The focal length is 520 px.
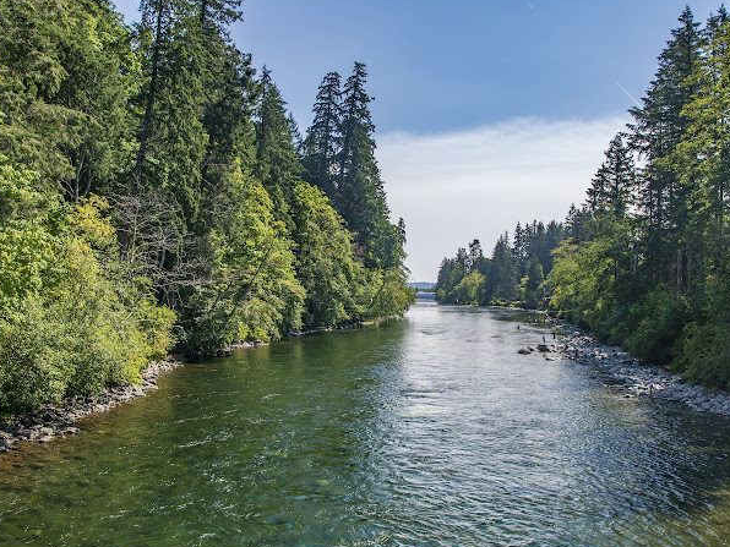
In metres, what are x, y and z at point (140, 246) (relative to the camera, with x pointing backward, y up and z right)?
(-25.08, 1.29, -10.73)

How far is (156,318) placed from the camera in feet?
82.3

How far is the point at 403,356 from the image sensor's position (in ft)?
108

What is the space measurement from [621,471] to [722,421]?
7.38 m

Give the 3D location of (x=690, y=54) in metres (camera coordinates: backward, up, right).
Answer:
(-34.83, 15.15, 22.50)

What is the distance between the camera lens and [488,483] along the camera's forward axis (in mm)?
11980

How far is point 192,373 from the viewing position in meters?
24.7

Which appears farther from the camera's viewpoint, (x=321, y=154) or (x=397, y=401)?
(x=321, y=154)

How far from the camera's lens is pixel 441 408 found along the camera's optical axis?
763 inches

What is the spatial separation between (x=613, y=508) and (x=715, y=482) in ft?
10.8

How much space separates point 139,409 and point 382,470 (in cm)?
955

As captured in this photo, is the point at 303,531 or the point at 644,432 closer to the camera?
the point at 303,531

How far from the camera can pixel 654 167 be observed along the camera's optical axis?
127 feet

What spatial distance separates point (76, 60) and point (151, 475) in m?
18.0

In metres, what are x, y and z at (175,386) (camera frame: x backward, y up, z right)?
(-21.82, -4.70, -7.87)

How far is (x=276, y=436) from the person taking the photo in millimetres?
15183

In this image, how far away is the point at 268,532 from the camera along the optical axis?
31.1ft

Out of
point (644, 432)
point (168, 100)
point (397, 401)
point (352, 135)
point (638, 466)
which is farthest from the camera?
point (352, 135)

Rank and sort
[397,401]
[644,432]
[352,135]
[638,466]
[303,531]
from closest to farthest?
[303,531] < [638,466] < [644,432] < [397,401] < [352,135]

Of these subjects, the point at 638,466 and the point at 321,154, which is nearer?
the point at 638,466

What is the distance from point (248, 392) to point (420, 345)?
2114cm

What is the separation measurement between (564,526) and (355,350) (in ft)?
84.2

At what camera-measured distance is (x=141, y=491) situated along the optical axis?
36.3 feet
